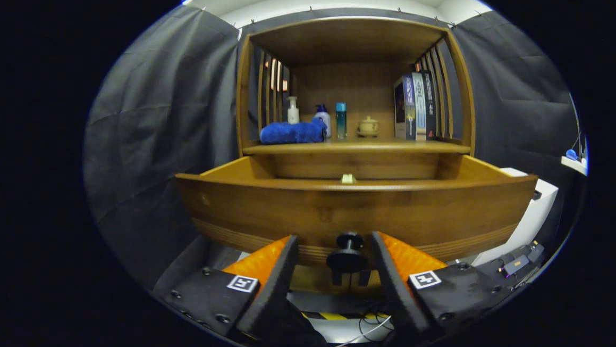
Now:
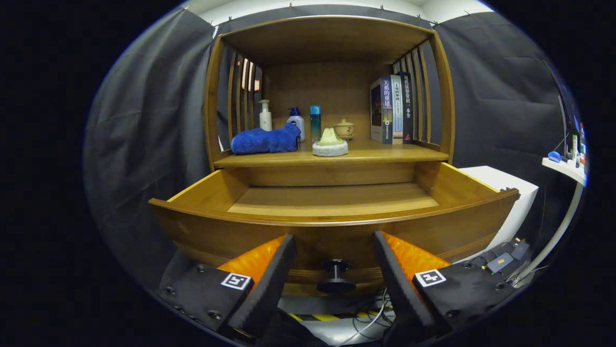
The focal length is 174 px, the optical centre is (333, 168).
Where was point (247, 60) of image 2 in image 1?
[275, 59]
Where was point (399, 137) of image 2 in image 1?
[423, 133]
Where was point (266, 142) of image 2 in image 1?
[293, 133]
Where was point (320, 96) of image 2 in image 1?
[346, 95]
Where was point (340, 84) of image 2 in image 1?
[365, 83]
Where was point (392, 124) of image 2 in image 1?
[415, 120]
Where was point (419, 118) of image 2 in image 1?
[441, 116]
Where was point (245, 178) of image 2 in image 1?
[271, 169]
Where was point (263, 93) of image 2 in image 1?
[291, 92]
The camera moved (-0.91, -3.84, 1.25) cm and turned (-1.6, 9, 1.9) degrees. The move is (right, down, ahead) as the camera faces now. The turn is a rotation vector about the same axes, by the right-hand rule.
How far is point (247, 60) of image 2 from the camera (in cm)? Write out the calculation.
In image 1: (275, 59)
Lens distortion: too large to triangulate
Estimated depth ≈ 44.4 cm
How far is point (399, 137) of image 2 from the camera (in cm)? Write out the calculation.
In image 1: (423, 133)
Lens distortion: too large to triangulate
Estimated depth ≈ 52.7 cm
